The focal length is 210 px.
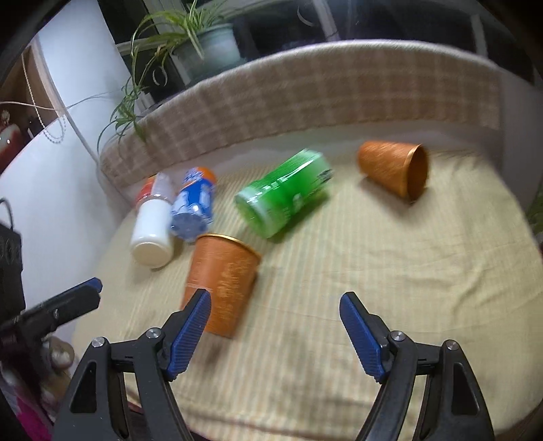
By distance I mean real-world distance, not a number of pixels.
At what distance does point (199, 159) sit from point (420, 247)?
410 mm

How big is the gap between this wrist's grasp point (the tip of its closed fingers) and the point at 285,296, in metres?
0.08

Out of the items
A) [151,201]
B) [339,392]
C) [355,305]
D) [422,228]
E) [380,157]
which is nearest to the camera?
[355,305]

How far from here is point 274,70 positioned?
23.8cm

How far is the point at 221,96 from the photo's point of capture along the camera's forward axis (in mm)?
282

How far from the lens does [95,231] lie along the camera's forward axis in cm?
44.1

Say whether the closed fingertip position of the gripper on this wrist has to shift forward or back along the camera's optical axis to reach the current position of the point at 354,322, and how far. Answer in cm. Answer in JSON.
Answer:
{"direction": "back", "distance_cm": 3.8}

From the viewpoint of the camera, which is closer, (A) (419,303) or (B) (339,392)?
(B) (339,392)

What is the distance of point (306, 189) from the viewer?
0.798 feet

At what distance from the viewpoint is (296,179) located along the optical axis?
23.7 centimetres

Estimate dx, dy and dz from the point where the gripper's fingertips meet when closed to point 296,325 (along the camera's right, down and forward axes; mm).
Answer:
(20, 48, 51)

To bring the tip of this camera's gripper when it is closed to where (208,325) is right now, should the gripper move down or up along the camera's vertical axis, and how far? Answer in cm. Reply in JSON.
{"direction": "down", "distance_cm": 4.3}

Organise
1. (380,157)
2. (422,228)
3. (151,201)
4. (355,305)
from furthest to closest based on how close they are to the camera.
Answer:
(151,201)
(380,157)
(422,228)
(355,305)

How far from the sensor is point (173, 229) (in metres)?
0.28

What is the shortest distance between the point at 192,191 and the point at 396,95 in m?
0.35

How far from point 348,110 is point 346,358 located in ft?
1.06

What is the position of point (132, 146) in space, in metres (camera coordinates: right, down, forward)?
(-0.331, -0.206, 0.377)

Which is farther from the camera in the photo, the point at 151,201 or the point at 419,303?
the point at 151,201

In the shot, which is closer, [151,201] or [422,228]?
[422,228]

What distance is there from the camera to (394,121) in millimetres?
259

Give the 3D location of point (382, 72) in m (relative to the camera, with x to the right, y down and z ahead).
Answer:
(0.156, -0.233, 0.201)

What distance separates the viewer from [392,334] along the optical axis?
69 millimetres

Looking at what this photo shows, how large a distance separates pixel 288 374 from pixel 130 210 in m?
0.65

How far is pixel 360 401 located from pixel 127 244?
1.633 ft

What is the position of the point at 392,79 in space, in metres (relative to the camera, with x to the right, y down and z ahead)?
(0.174, -0.226, 0.204)

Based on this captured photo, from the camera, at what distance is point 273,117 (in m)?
0.30

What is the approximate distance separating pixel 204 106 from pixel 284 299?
0.33 m
